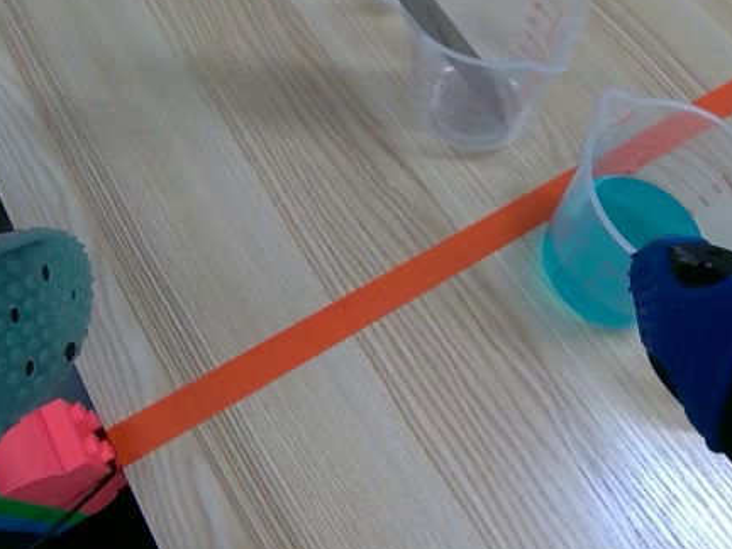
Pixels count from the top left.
**Question:** Who's farther from the camera here, the strip cup at pixel (488,34) or the point at (331,449)?
**Answer:** Looks like the strip cup at pixel (488,34).

**Question:** How far is the point at (365,410) away from the point at (166,165)? [cm]
**Answer:** ~18.0 cm

**Question:** I want to know how far the blue cup at pixel (668,221) is from the camera. [cm]
**Answer:** It's about 33.1 cm away.

**Question:** Distance, the blue cup at pixel (668,221) to the strip cup at pixel (488,34)? [cm]
**Answer:** About 15.5 cm.

